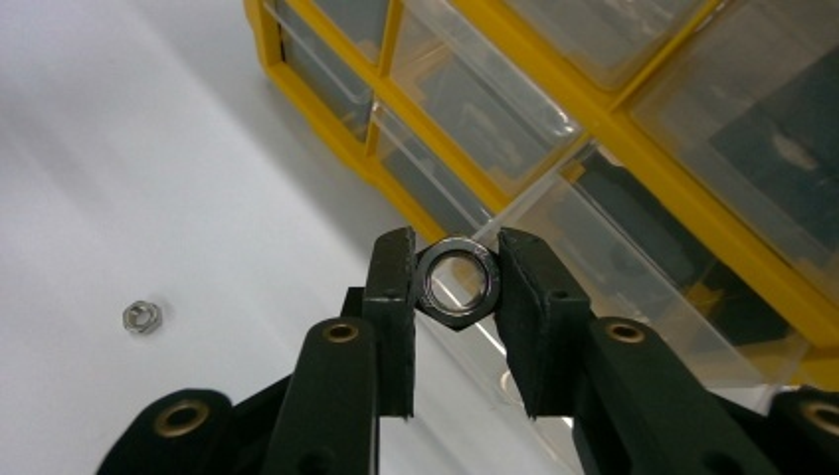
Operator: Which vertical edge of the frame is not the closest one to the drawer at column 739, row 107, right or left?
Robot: Left
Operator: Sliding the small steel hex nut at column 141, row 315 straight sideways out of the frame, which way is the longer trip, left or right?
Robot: Right
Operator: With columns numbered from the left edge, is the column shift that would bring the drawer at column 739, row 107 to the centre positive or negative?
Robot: Negative
